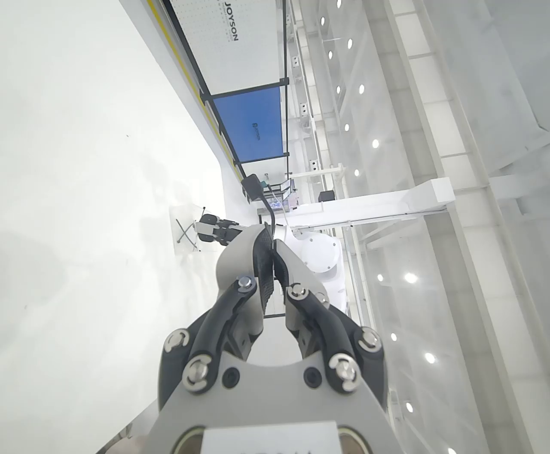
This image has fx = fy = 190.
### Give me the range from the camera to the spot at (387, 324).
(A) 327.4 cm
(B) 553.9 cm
A

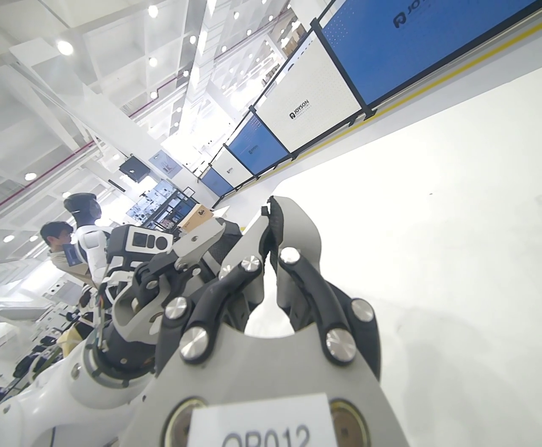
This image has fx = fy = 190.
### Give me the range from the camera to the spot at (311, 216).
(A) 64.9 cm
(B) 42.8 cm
B

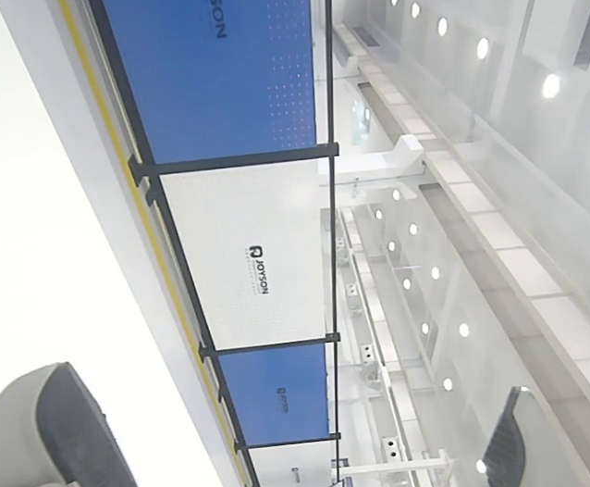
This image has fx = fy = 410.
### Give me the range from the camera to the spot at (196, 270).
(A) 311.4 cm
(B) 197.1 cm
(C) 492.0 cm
B

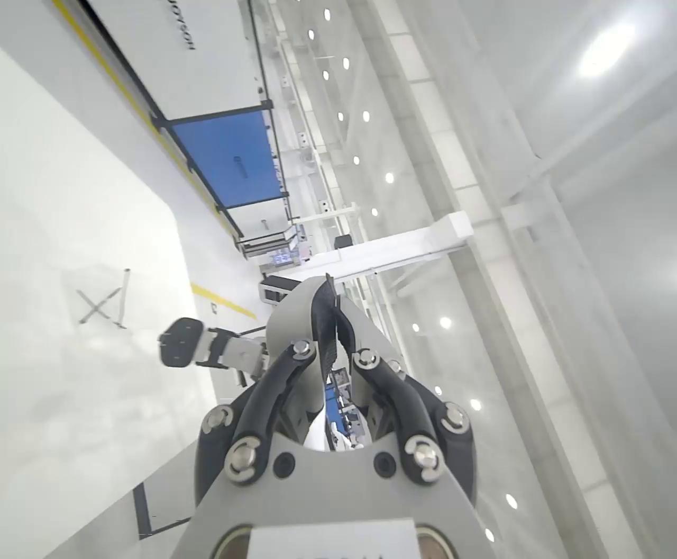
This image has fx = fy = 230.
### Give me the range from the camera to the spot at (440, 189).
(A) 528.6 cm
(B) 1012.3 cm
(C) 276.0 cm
C

